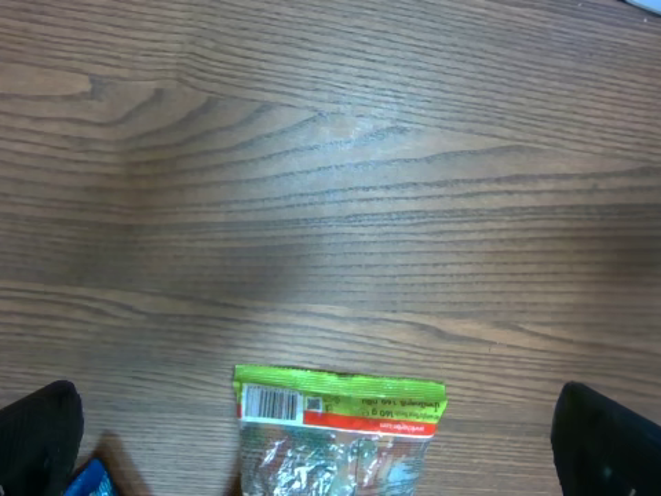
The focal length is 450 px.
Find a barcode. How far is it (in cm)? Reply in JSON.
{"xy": [270, 404], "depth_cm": 29.5}
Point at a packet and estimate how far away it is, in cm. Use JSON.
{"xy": [338, 427], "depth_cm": 30.4}
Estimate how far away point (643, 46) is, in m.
0.285
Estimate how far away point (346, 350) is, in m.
0.295
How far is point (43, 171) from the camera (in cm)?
25.3
